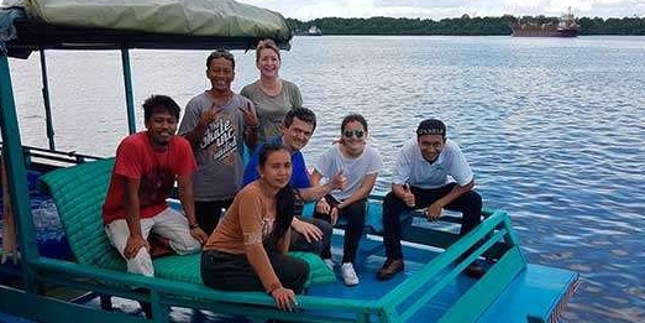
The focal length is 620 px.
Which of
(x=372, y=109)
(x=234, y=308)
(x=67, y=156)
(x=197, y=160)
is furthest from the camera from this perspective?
(x=372, y=109)

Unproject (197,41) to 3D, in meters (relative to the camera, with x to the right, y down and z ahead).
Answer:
(-1.20, -1.15, 5.98)

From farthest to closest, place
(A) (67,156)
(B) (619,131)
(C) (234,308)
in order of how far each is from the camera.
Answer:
(B) (619,131) → (A) (67,156) → (C) (234,308)

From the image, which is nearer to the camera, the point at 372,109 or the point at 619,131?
the point at 619,131

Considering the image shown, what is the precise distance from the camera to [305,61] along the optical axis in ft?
215

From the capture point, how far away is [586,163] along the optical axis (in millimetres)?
15071

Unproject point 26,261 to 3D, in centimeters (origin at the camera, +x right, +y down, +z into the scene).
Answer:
(-203, 69, 432)

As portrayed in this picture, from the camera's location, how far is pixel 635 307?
7.73 meters

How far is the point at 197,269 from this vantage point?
14.1 ft

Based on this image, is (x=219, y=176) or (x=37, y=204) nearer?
(x=219, y=176)

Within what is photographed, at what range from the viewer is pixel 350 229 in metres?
5.25

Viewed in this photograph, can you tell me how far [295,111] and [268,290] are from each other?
1.56 m

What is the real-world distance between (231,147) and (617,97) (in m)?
27.5

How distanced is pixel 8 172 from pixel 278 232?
72.1 inches

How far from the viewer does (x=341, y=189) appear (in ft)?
16.2

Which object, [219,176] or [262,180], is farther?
[219,176]

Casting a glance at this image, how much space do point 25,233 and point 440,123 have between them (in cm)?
329

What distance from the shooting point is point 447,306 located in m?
4.96

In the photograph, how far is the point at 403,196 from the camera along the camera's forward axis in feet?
17.3

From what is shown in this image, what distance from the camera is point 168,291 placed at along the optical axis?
3896mm

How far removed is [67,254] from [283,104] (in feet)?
7.25

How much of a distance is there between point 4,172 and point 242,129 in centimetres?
178

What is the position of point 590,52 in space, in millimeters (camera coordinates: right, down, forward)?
(32187, -13081, 73749)
